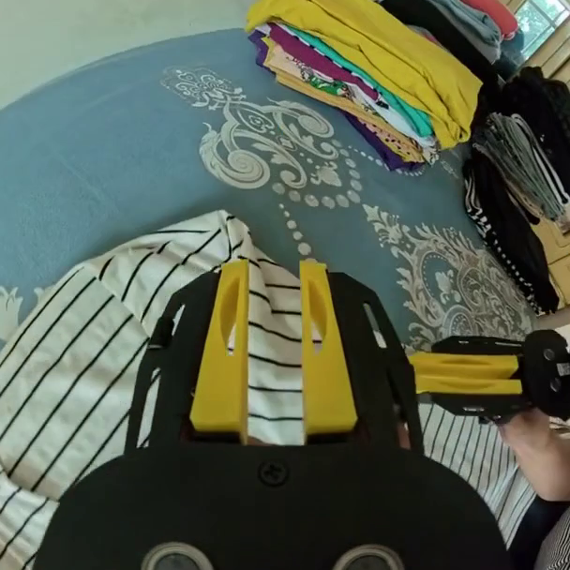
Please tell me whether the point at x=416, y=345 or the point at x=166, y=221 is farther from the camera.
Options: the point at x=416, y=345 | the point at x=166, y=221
the point at x=416, y=345
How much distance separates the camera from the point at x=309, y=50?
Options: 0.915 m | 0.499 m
0.499 m
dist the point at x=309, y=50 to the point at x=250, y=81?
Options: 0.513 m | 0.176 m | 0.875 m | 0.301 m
0.176 m
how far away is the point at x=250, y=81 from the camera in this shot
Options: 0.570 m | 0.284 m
0.570 m
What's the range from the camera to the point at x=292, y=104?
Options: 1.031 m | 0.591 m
0.591 m
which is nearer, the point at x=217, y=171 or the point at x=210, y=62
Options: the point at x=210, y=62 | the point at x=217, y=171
the point at x=217, y=171
